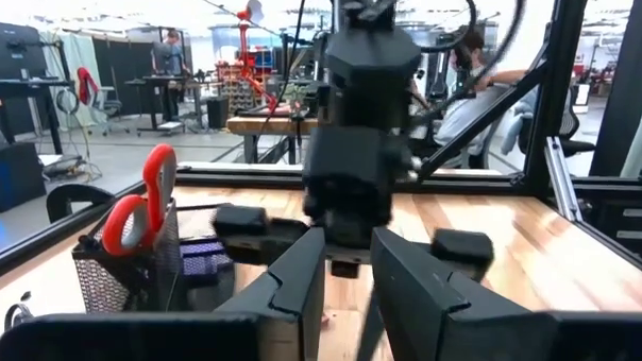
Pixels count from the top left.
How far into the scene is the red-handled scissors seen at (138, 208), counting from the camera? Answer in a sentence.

The red-handled scissors seen at (138, 208) sit about 236 millimeters away.

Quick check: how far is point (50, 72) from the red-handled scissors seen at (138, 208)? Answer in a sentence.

It comes to 4481 millimeters.

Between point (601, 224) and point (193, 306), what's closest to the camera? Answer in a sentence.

It's point (193, 306).

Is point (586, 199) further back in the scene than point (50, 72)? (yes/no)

No.

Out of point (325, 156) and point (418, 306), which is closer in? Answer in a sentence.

Point (418, 306) sits closer.

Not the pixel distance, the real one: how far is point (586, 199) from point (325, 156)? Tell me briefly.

Approximately 627 millimeters.

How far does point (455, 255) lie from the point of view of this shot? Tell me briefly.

About 215 millimeters from the camera.

